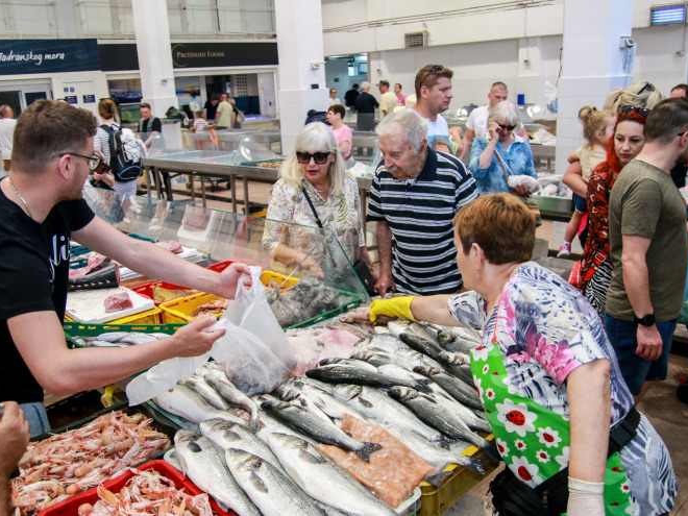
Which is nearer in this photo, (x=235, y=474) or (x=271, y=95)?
(x=235, y=474)

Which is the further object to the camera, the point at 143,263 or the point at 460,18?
the point at 460,18

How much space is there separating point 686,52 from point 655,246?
15.0m

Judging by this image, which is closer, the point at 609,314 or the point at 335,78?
the point at 609,314

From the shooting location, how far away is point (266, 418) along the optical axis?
1.89 metres

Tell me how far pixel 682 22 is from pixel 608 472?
642 inches

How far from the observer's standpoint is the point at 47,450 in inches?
77.3

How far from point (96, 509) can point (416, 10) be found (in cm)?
2139

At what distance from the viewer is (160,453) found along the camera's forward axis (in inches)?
73.2

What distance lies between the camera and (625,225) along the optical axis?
2643 millimetres

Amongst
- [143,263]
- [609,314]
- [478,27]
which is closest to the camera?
[143,263]

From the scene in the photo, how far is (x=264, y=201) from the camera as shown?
10.6 meters

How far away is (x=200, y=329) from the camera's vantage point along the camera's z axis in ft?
5.56

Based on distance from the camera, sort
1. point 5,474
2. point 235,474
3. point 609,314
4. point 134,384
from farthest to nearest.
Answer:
1. point 609,314
2. point 134,384
3. point 235,474
4. point 5,474

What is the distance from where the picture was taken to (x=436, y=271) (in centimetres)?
337

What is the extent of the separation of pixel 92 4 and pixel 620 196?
22446 millimetres

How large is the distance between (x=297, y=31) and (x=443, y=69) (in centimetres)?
732

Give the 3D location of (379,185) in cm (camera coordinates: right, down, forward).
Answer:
(21, -43, 344)

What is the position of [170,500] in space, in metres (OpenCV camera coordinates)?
(-0.49, 0.68, 1.64)

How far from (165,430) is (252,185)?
38.0 feet

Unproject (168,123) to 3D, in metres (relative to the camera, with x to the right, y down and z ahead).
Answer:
(-4.33, -3.31, 14.37)

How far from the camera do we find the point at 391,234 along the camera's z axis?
3624mm

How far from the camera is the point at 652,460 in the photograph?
1.72 m
